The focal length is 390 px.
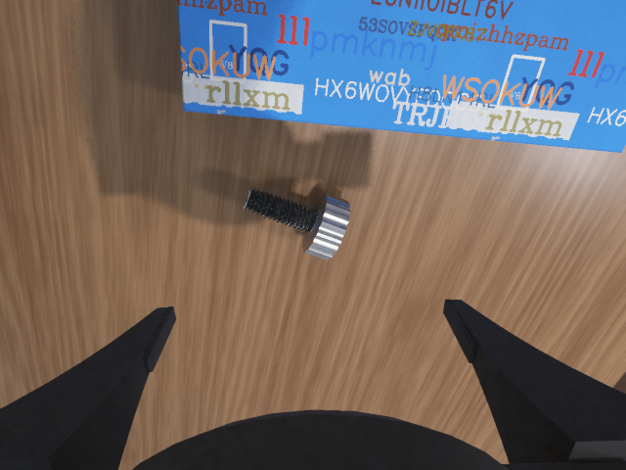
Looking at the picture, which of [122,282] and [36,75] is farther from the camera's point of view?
[122,282]

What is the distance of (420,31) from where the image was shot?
17.6cm

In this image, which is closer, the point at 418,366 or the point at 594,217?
the point at 594,217

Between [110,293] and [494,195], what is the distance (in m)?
0.270

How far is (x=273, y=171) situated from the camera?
0.779ft

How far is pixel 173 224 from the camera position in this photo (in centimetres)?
25.2

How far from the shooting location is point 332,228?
216mm

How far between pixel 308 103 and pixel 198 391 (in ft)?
0.837

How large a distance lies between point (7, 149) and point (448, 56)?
0.246 meters

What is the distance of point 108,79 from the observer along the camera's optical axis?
21.0 cm

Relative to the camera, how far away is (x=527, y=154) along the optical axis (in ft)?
0.780

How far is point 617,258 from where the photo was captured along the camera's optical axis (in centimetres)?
27.7

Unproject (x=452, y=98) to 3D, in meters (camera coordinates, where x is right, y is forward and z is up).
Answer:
(0.068, 0.190, 0.067)

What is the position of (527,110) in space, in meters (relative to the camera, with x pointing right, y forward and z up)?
(0.107, 0.194, 0.062)

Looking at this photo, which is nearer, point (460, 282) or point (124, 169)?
point (124, 169)

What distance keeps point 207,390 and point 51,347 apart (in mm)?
123

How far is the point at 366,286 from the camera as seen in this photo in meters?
0.280
